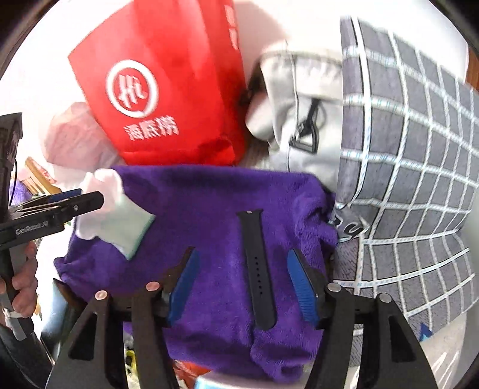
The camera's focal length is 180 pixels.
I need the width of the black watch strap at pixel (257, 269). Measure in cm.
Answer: 2.2 cm
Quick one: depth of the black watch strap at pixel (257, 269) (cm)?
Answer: 18.0 cm
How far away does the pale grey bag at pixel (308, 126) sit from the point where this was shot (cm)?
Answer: 17.9 cm
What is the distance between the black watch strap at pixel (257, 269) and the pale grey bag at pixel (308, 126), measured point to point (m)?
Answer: 0.161 m
